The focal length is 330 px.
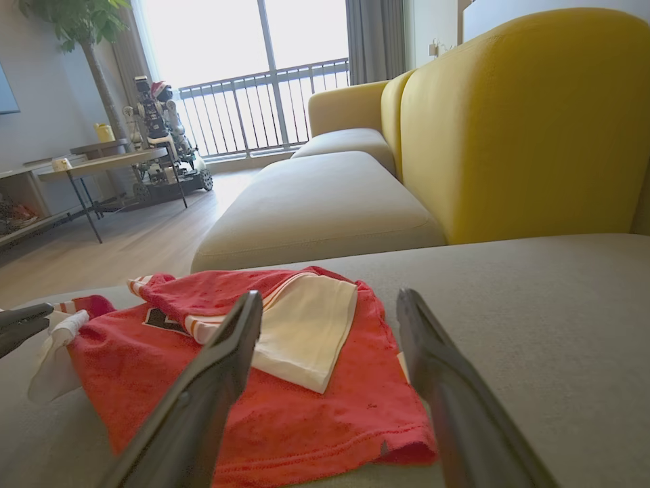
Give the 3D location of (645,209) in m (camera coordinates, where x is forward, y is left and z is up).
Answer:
(0.565, -0.552, 0.061)

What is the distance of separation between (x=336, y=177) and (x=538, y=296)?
86.5 cm

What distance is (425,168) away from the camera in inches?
38.80

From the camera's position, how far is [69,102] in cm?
293.9

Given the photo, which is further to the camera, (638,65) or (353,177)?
(353,177)

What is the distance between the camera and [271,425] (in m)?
0.22

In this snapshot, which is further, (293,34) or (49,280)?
(293,34)

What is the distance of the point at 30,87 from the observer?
2599 mm

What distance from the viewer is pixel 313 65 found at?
3715 mm

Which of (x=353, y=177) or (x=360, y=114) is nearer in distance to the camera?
(x=353, y=177)

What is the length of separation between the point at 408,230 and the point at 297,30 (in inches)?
144.59

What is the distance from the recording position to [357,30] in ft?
11.09

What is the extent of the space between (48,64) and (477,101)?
358.7 cm

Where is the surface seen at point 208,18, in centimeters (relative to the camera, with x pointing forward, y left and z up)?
(365.3, 122.3, 236.8)

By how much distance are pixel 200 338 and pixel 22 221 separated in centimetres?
267.8

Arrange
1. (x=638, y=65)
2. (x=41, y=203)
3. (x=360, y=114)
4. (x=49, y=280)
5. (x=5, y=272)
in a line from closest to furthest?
(x=638, y=65) → (x=49, y=280) → (x=5, y=272) → (x=41, y=203) → (x=360, y=114)

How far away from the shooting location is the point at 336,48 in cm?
362.4

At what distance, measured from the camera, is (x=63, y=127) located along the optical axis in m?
2.85

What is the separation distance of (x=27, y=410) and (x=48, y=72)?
11.703 feet

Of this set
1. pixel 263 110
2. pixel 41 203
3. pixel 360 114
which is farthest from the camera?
pixel 263 110

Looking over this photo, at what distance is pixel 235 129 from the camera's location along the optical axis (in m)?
4.05

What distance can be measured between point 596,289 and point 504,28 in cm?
45.8

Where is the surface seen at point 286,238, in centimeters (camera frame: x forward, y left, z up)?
(70.9, 8.1, 1.1)
